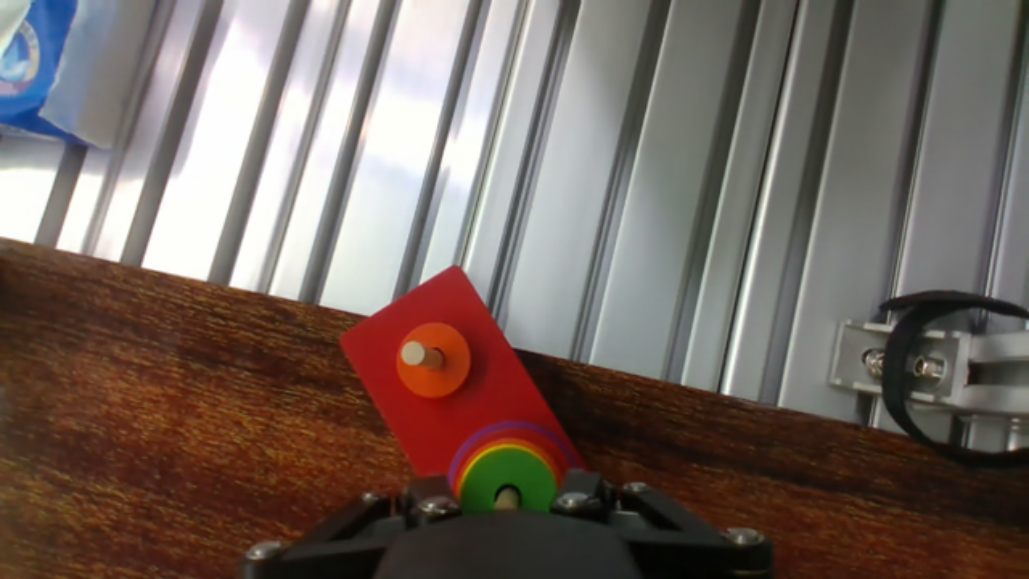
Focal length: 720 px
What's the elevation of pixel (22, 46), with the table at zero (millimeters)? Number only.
41
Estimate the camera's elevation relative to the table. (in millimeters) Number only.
307
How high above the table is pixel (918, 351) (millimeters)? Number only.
20
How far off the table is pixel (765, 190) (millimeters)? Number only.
0
